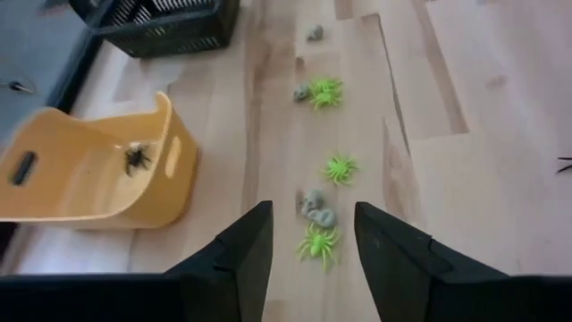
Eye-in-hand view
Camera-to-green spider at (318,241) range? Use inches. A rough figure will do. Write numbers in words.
Eight inches.
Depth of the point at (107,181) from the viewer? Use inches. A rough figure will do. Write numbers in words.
Eleven inches.
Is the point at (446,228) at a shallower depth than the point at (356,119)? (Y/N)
Y.
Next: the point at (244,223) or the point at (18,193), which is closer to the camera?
The point at (244,223).
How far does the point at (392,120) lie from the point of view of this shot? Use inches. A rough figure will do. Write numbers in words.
Nine inches.
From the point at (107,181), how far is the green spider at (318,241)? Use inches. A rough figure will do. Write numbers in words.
Eight inches.
